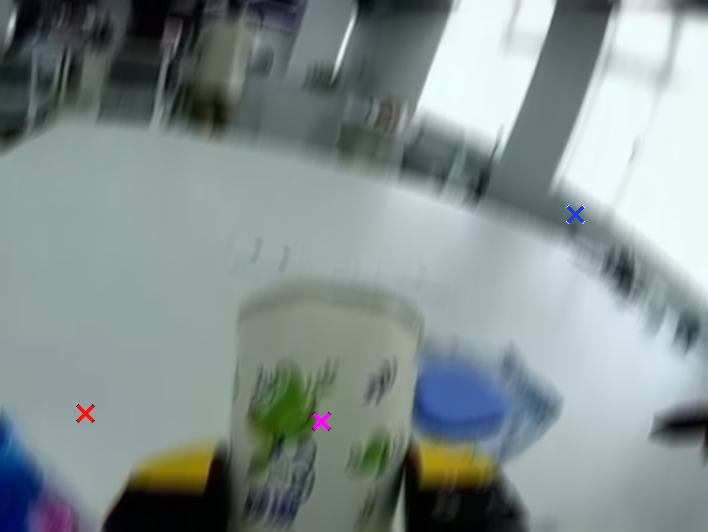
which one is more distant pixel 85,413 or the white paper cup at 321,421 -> pixel 85,413
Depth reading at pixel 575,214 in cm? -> about 236.2 cm
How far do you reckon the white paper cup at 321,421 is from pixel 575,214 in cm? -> about 283.2 cm
